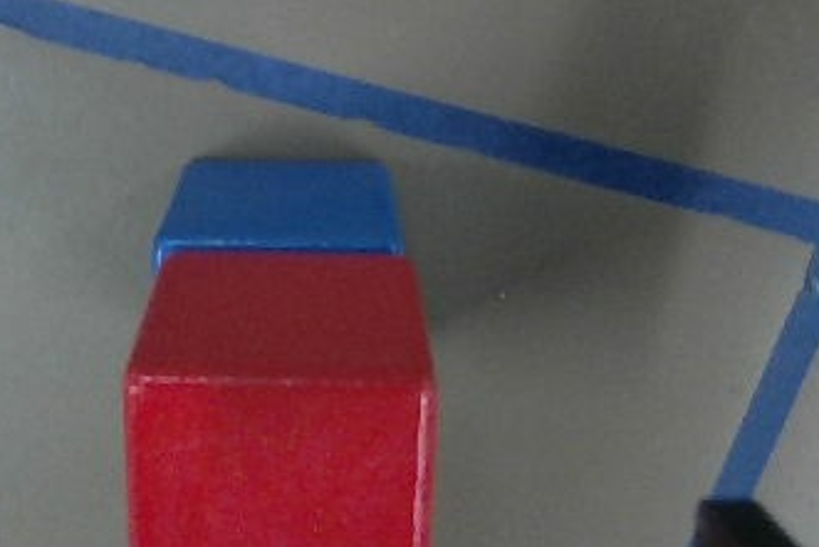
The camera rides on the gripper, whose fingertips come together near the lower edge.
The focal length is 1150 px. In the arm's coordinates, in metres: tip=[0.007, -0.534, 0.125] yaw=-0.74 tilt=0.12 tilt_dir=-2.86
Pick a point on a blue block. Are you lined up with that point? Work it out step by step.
Blue block: at (233, 204)
Where the gripper would land: (336, 448)
Gap right in the image ≈ -0.021 m
Gap up in the image ≈ 0.020 m
Image right, in the arm's axes = (cos(yaw), sin(yaw)) = (cos(-0.74), sin(-0.74)) = (0.738, -0.674)
Image up, in the arm's axes = (-sin(yaw), cos(yaw)) = (0.674, 0.738)
Move = gap right × image right + gap up × image up = -0.021 × (0.738, -0.674) + 0.020 × (0.674, 0.738) = (-0.002, 0.029) m
New position = tip + move = (0.007, -0.534) + (-0.002, 0.029) = (0.005, -0.505) m
Length of the move = √((-0.002)² + 0.029²) = 0.029 m
Lined up (within 0.02 m)? 0.029 ≥ 0.02, so no
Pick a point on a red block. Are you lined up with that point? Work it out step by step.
Red block: at (278, 374)
Where the gripper would land: (336, 448)
Gap right in the image ≈ -0.009 m
Gap up in the image ≈ 0.012 m
Image right, in the arm's axes = (cos(yaw), sin(yaw)) = (cos(-0.74), sin(-0.74)) = (0.738, -0.674)
Image up, in the arm's axes = (-sin(yaw), cos(yaw)) = (0.674, 0.738)
Move = gap right × image right + gap up × image up = -0.009 × (0.738, -0.674) + 0.012 × (0.674, 0.738) = (0.001, 0.015) m
New position = tip + move = (0.007, -0.534) + (0.001, 0.015) = (0.008, -0.519) m
Length of the move = √(0.001² + 0.015²) = 0.015 m
Lined up (within 0.02 m)? 0.015 < 0.02, so yes
